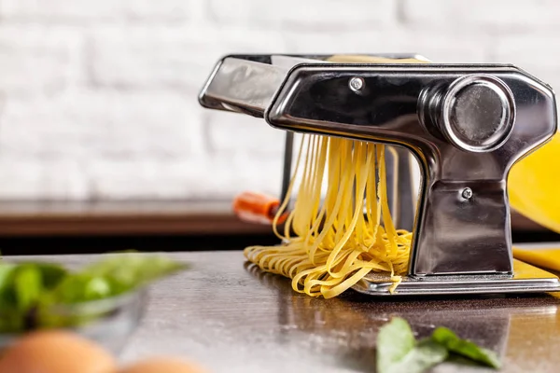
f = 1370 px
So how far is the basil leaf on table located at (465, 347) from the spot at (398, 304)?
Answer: Around 11.2 centimeters.
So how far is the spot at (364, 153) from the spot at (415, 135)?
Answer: Around 4.6 centimeters.
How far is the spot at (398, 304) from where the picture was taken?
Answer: Around 82.0 centimeters.
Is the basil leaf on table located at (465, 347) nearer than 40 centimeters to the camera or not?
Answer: No.
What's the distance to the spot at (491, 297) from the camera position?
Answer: Around 84.2 centimeters.
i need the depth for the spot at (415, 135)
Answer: Around 81.7 centimeters.
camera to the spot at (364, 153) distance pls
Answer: Around 85.2 centimeters.
